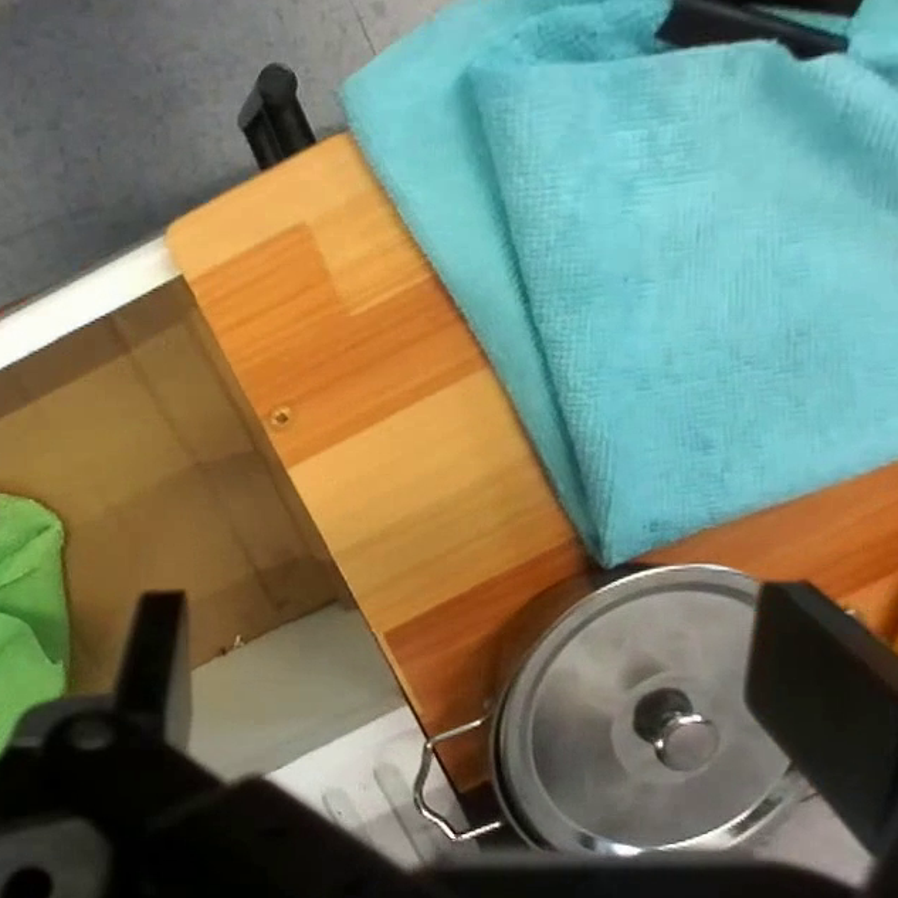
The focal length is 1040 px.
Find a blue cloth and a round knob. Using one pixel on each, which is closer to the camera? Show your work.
Blue cloth: at (769, 298), depth ~ 28.1 cm
Round knob: at (680, 734), depth ~ 31.4 cm
Comparison: 28.1 < 31.4
Closer: blue cloth
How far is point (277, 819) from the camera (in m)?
0.10
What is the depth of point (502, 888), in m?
0.10
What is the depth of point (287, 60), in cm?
81.7
